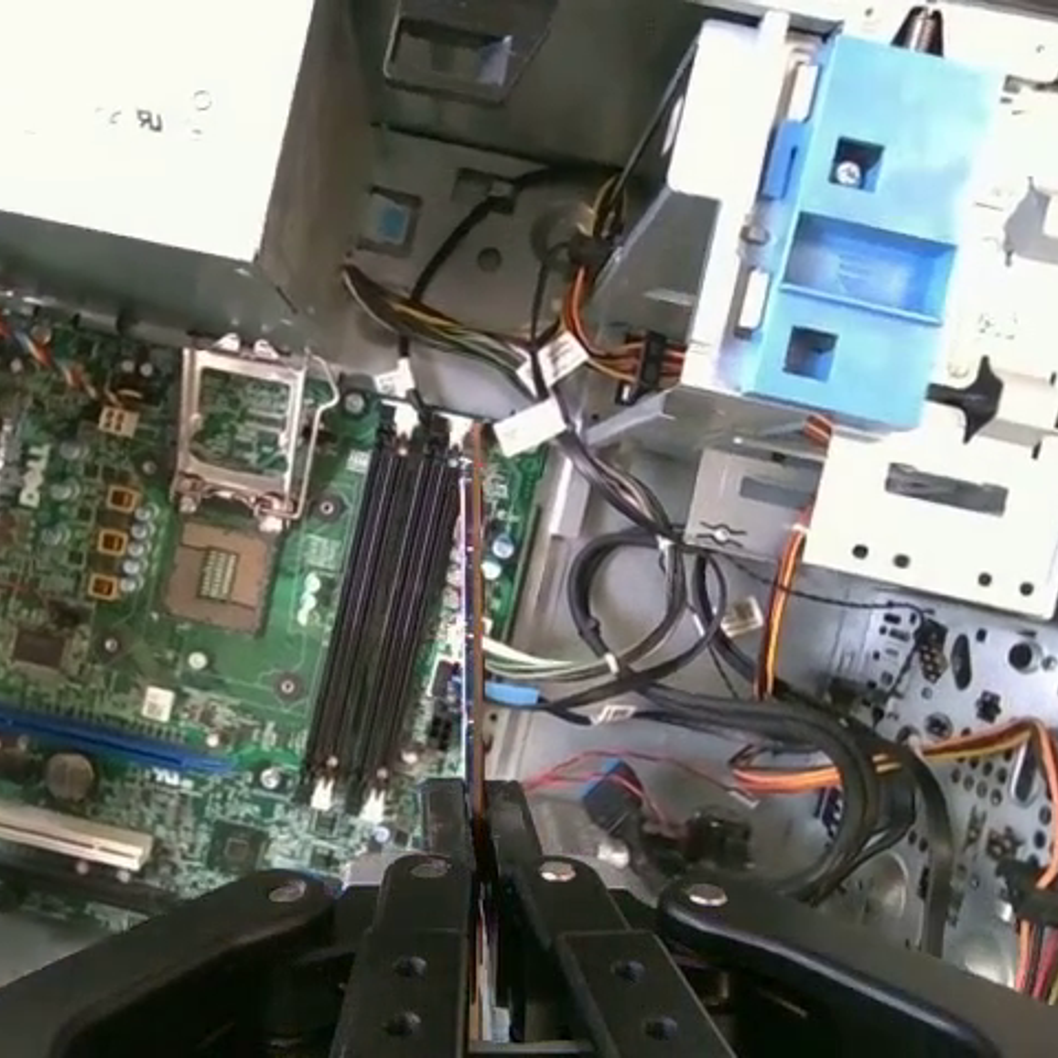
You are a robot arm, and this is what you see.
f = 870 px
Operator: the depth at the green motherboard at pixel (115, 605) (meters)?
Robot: 0.360
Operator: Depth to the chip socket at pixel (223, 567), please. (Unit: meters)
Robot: 0.357
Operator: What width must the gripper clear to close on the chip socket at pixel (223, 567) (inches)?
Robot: 1.6
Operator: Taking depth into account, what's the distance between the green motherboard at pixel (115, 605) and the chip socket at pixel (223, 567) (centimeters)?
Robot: 4.8
